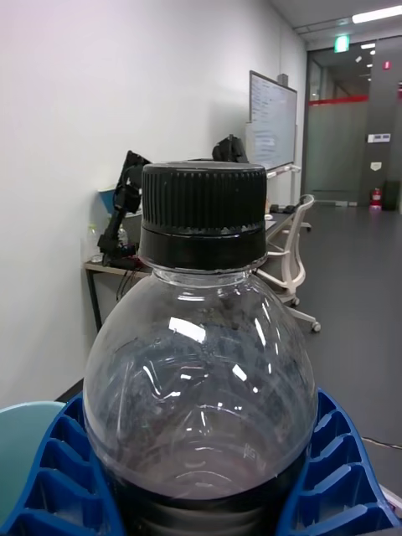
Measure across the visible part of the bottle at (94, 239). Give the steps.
Physical size ≈ 21.2 cm
Edge pixels: (94, 224), (94, 262)
Apparent size = 262 − 224 = 38 px
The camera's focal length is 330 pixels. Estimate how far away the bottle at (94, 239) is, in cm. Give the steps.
Depth = focal length × physical size ÷ apparent size = 330 × 21.2 ÷ 38 = 184.1 cm
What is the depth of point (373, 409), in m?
1.625
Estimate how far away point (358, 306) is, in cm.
261.2
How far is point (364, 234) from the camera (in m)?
4.361
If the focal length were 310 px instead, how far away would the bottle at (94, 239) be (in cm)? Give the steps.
Depth = focal length × physical size ÷ apparent size = 310 × 21.2 ÷ 38 = 172.9 cm
